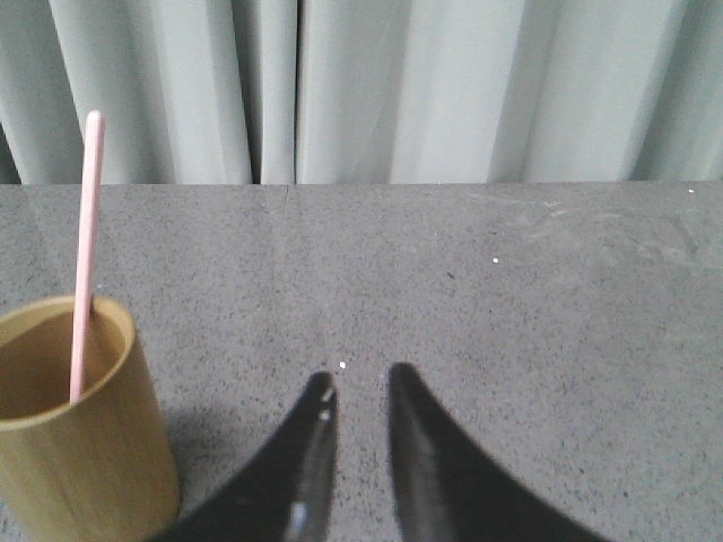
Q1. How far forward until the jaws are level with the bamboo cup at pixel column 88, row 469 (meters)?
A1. 0.100 meters

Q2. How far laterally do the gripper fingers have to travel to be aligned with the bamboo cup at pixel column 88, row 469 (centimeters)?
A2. 12.2 centimeters to the left

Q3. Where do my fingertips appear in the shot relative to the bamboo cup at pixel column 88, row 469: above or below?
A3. above

